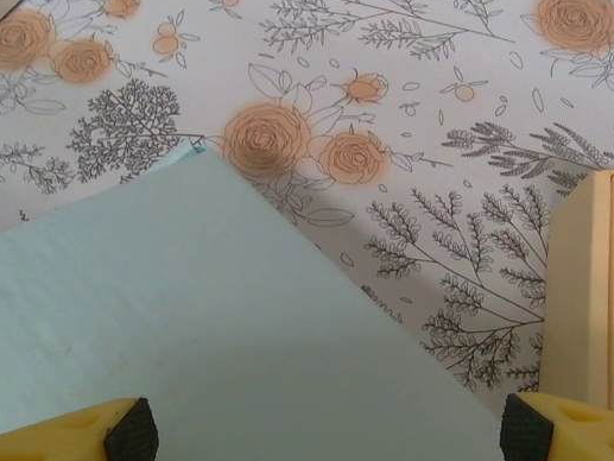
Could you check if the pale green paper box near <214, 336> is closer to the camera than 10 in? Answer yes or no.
Yes

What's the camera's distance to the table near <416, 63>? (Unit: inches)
Roughly 9.0 in.

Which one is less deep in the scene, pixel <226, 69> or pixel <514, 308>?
Looks like pixel <514, 308>.

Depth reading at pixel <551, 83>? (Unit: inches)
Estimated at 8.7 in.

